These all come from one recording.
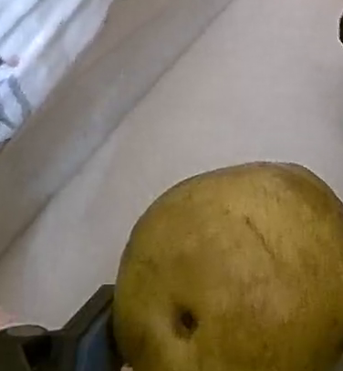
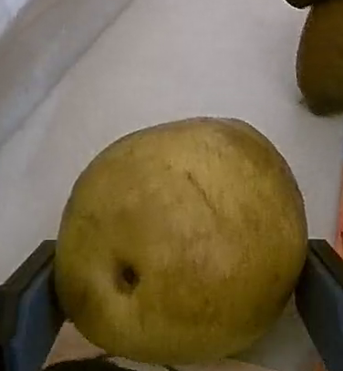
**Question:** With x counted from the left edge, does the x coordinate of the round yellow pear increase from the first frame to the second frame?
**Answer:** no

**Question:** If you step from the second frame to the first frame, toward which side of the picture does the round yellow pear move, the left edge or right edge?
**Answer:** right edge

